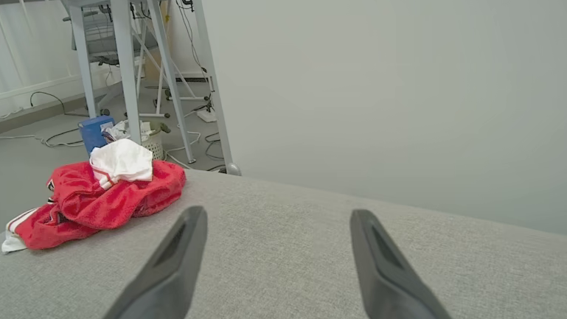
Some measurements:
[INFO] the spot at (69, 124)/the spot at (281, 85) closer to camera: the spot at (281, 85)
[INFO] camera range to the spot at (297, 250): 341 mm
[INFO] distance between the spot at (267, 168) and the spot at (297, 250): 486 mm
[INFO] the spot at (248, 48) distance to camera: 718 mm
